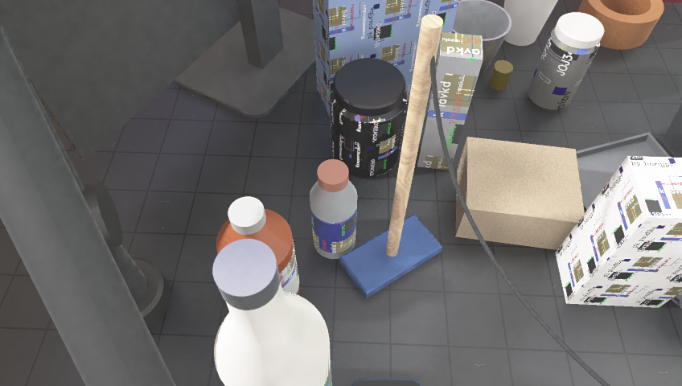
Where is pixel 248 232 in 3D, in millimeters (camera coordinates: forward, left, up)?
(422, 77, -33)

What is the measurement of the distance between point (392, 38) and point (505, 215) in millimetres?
251

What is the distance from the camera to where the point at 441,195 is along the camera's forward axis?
626 mm

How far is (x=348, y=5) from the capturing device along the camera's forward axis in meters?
0.555

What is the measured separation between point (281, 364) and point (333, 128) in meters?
0.352

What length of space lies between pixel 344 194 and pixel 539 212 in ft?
0.700

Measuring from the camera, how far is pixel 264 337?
27.6 cm

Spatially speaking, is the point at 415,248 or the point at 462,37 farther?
the point at 415,248

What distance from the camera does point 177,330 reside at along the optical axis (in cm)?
52.9

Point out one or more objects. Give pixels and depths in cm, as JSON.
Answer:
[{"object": "jar", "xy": [367, 116], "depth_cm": 55.0}, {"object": "bottle", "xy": [266, 324], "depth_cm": 26.4}]

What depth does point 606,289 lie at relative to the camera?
0.512m

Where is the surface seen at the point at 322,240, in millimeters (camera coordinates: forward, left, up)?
(547, 20, -51)

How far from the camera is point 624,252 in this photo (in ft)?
1.470

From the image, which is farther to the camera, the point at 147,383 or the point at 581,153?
the point at 581,153

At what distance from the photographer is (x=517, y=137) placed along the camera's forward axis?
2.227ft

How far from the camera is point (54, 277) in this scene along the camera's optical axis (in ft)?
0.922

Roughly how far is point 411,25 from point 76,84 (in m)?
0.374

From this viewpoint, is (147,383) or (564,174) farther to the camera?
(564,174)
